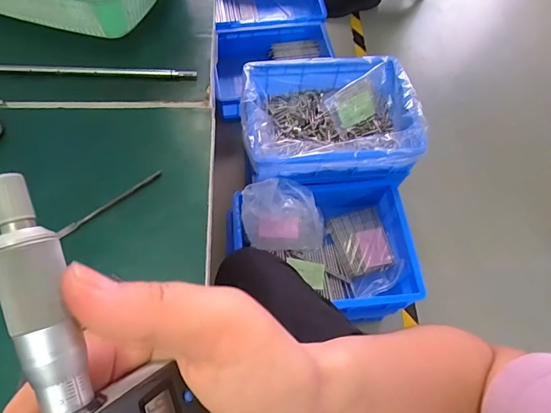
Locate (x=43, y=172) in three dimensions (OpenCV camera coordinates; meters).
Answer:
(-0.224, -0.033, 0.387)

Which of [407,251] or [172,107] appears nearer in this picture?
[172,107]

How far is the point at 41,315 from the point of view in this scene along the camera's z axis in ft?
0.36

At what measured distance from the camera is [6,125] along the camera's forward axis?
392mm

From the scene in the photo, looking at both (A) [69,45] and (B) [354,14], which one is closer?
(A) [69,45]

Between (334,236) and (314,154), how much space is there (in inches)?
9.04

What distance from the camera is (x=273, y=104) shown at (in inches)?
41.58

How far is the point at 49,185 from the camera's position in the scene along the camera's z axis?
38.3cm

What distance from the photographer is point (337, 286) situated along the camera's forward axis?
961 mm

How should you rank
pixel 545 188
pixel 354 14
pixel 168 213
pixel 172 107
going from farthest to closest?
pixel 354 14
pixel 545 188
pixel 172 107
pixel 168 213

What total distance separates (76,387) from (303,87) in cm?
100.3

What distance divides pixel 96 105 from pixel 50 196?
0.347 feet

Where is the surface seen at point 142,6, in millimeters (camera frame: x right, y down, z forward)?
(-143, -214, 434)

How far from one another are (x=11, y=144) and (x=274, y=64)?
0.71 metres

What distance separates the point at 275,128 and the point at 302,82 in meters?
0.14

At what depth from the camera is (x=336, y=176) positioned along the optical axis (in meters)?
1.00

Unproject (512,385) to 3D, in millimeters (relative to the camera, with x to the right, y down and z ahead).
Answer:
(124, 94, 215)

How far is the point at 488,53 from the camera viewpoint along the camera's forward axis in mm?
1364

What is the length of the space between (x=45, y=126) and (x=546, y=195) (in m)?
1.31

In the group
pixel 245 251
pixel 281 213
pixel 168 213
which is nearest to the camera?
pixel 168 213

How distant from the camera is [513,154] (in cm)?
128.1

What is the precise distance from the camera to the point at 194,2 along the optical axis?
0.47m

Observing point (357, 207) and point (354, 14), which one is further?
point (354, 14)
